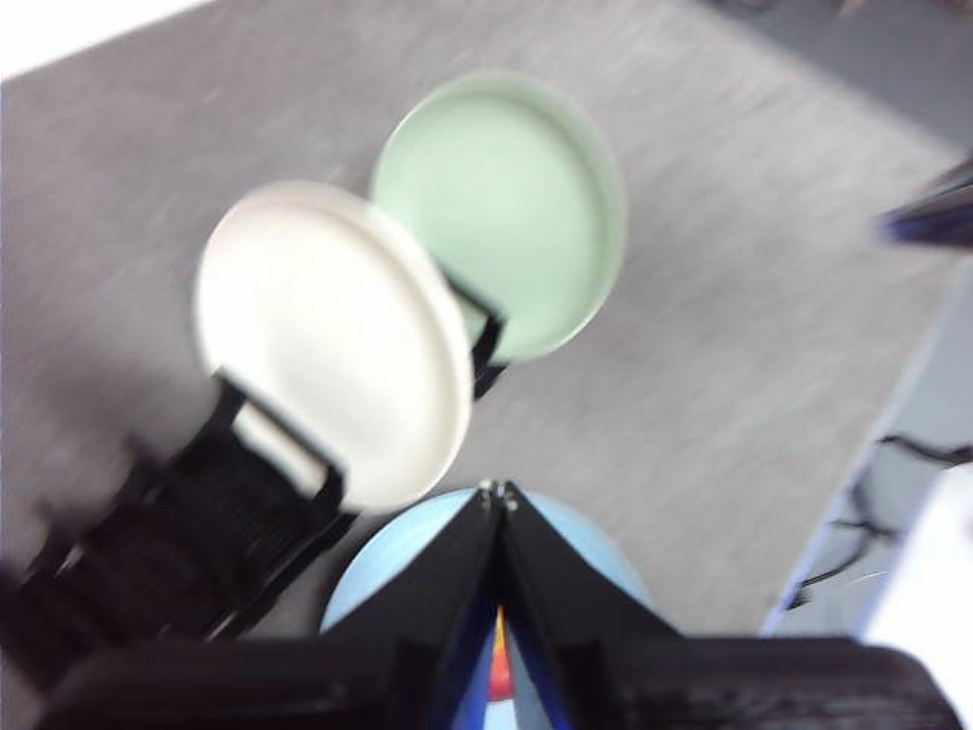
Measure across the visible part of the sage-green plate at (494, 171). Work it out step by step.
True span ≈ 19.4 cm
Edge pixels: (432, 95), (595, 312)
Span in the image = √((595 - 432)² + (312 - 95)²) = 271 px
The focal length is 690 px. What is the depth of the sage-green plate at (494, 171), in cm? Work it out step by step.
Distance from the camera = focal length × true span / span in the image = 690 × 19.4 / 271 = 49.4 cm
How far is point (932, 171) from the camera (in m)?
0.77
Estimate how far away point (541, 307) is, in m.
0.51
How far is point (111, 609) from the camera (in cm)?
39.1
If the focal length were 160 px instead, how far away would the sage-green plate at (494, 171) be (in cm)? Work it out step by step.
Distance from the camera = focal length × true span / span in the image = 160 × 19.4 / 271 = 11.5 cm
